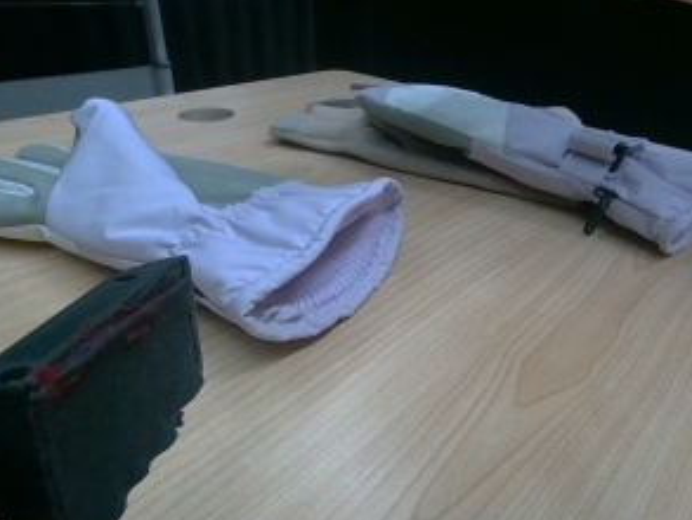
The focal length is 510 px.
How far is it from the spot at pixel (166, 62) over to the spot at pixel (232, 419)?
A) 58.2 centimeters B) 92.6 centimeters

B

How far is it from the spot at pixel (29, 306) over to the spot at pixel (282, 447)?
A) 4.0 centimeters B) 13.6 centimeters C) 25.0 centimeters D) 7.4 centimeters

B

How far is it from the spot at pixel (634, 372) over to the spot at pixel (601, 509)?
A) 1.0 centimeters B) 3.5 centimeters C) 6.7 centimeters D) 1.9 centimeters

C

